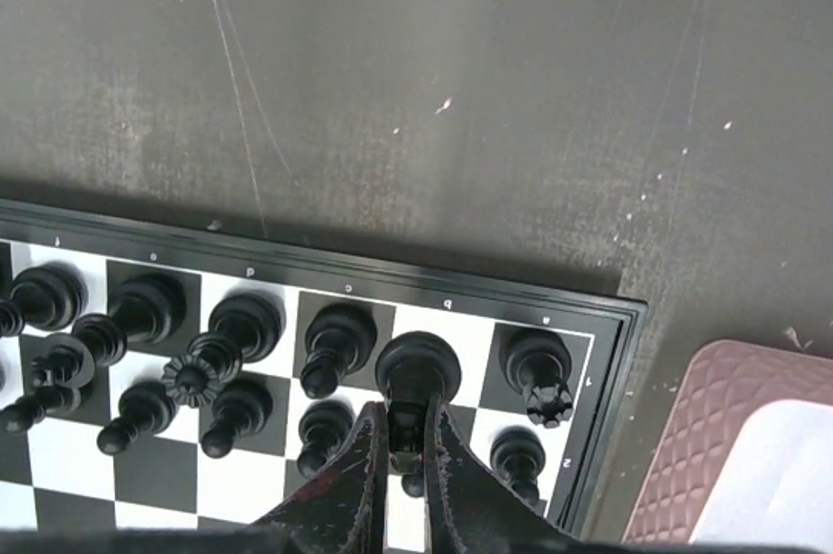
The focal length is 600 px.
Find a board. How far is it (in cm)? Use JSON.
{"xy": [40, 479], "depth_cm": 25.0}
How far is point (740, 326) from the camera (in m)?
0.232
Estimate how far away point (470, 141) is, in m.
0.214
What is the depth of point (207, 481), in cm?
24.5
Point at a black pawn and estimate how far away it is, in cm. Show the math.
Position in the image: (241, 409)
Edges: (213, 411), (259, 431)
Size in the image = sqrt((259 - 213)**2 + (431 - 411)**2) = 50 px
Real size ~ 1.8 cm
Depth = focal length * real size / size in the image = 600 * 1.8 / 50 = 21.6 cm
